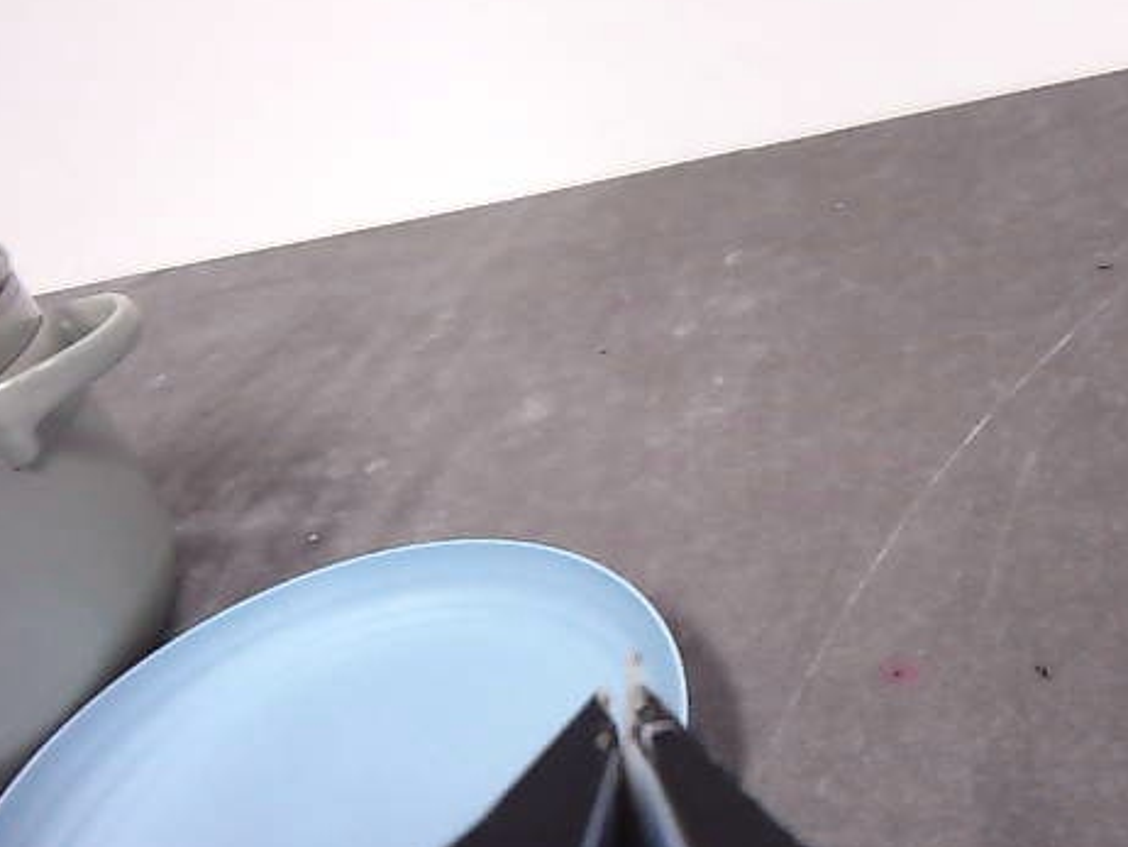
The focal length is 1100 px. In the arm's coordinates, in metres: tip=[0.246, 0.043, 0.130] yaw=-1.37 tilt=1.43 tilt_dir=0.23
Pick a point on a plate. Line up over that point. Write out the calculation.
Plate: at (316, 740)
Where the gripper would land: below the image
Offset right in the image ≈ -0.119 m
Offset up in the image ≈ 0.151 m
Image right, in the arm's axes = (cos(yaw), sin(yaw)) = (cos(-1.37), sin(-1.37)) = (0.199, -0.980)
Image up, in the arm's axes = (-sin(yaw), cos(yaw)) = (0.980, 0.199)
Move = offset right × image right + offset up × image up = -0.119 × (0.199, -0.980) + 0.151 × (0.980, 0.199) = (0.124, 0.147) m
Goal = tip + move = (0.246, 0.043) + (0.124, 0.147) = (0.370, 0.190) m
Distance to move = √(0.124² + 0.147²) = 0.192 m
Lined up before moving (within 0.02 m)? 0.192 ≥ 0.02, so no
